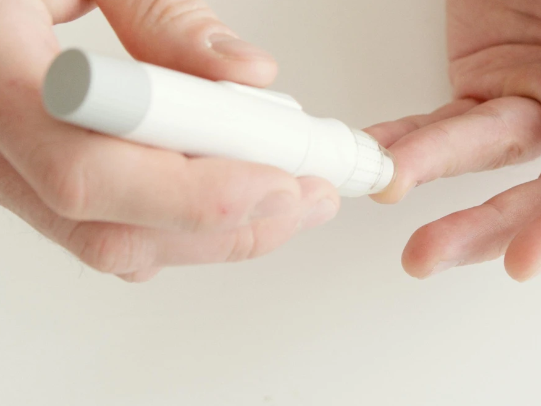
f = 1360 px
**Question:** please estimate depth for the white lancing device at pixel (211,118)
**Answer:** I'd estimate 27 cm.

